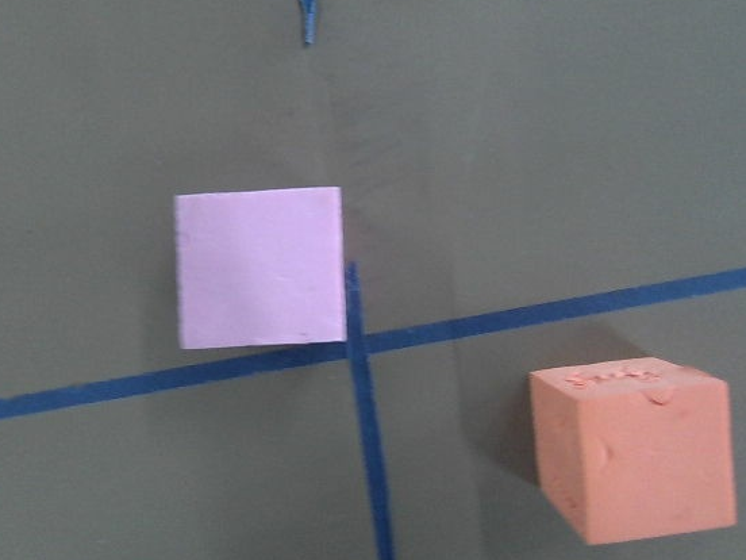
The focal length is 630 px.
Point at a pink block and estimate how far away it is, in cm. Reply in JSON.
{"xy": [633, 433], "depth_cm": 24.7}
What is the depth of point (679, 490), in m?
0.247
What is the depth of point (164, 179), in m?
0.294
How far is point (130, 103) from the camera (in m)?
0.291
